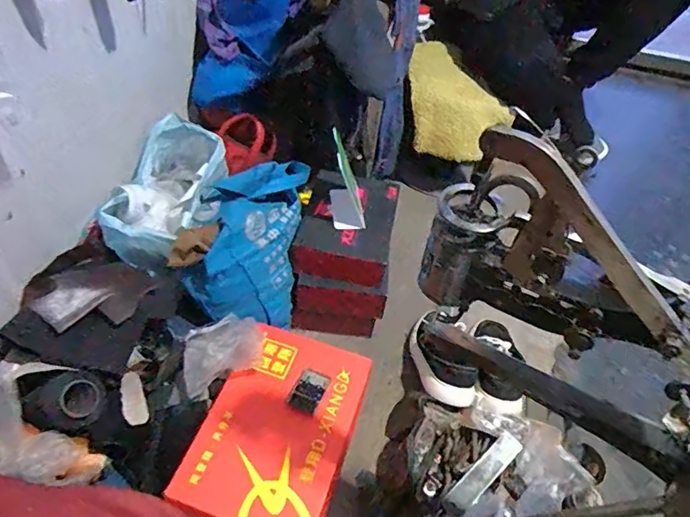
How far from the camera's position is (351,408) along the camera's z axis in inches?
31.00

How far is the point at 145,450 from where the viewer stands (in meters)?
0.717

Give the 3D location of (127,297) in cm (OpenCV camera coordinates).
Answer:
(-32.6, 5.8, 75.9)

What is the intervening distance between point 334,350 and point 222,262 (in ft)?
0.767

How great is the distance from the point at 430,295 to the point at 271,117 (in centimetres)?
63.0

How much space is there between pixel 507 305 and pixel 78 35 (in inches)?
27.14

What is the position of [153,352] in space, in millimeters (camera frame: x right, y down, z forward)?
(-287, 141, 761)

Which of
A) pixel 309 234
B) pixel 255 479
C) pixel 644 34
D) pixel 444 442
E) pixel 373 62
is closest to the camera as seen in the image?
pixel 255 479

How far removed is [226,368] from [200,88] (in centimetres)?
56.3

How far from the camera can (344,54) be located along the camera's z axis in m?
0.903

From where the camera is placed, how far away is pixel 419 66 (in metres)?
1.100

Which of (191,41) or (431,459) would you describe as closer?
(431,459)

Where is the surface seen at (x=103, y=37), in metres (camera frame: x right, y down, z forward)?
(-0.363, -0.331, 0.761)

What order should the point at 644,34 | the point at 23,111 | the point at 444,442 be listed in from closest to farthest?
the point at 23,111, the point at 444,442, the point at 644,34

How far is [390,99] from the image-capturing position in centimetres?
106.2

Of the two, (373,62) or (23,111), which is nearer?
(23,111)

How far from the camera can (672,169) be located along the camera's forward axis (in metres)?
1.372

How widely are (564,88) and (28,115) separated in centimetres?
121.1

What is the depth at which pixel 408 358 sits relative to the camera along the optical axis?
0.922m

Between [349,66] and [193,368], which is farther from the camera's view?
[349,66]

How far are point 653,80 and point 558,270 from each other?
1655 millimetres

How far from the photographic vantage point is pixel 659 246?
1.221m

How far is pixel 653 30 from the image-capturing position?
3.864ft
